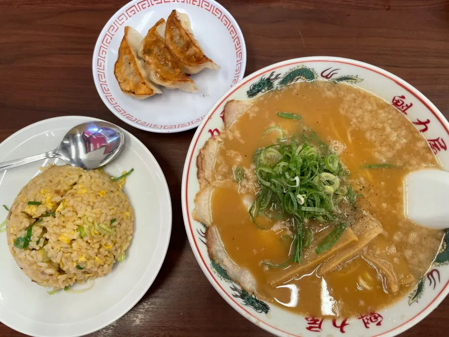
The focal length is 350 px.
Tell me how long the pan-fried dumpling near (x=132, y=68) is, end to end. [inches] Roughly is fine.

3

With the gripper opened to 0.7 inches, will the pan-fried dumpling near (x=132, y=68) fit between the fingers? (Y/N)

N

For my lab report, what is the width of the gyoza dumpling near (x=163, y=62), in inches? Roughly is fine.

1

